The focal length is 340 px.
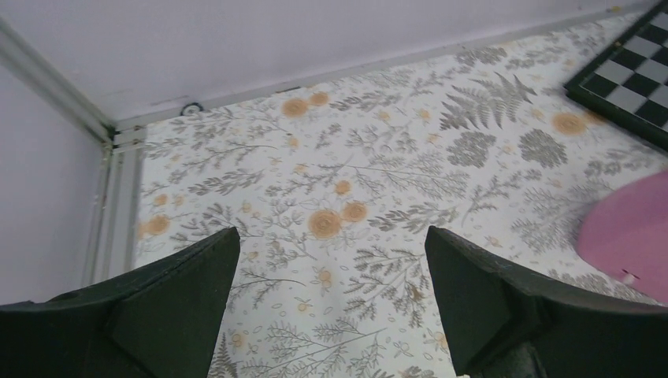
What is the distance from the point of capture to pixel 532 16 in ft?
1.819

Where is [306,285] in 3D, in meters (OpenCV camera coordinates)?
(-0.034, 0.107, 0.388)

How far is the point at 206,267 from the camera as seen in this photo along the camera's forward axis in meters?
0.115

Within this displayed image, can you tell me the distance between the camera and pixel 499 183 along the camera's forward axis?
426mm

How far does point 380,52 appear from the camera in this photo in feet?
1.836

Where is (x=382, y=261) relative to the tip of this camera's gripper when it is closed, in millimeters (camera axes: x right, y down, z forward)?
(56, 61, 244)

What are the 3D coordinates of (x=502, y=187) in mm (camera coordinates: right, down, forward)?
(208, -6, 422)

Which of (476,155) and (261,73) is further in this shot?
(261,73)

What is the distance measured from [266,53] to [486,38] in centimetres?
36.0

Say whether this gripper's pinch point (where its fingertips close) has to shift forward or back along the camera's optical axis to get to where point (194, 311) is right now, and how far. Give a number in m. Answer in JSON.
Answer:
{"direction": "back", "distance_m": 0.044}

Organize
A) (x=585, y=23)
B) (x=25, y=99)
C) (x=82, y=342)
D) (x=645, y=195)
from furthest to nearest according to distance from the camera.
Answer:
(x=585, y=23) > (x=25, y=99) > (x=645, y=195) > (x=82, y=342)

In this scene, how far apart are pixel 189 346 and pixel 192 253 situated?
2.8 centimetres

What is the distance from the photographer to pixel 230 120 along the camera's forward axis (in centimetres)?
52.6

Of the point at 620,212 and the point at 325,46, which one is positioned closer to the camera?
the point at 620,212

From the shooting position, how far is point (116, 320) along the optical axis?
68 millimetres

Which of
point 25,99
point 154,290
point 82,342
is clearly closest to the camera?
point 82,342

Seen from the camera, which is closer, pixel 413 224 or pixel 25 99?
pixel 413 224

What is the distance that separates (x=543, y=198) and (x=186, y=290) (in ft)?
1.413

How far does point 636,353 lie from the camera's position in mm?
49

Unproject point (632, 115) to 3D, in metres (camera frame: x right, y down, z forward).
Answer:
(0.381, -0.099, 0.431)

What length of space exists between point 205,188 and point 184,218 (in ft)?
0.160

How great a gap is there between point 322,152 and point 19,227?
0.374m

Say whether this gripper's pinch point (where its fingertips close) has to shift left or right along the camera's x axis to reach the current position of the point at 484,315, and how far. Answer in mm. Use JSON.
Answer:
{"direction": "right", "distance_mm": 43}

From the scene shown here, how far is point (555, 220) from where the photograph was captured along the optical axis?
39.5 cm

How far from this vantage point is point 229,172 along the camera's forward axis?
0.477 m

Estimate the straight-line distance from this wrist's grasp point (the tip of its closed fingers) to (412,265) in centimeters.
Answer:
26.2

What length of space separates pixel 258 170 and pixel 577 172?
1.363 feet
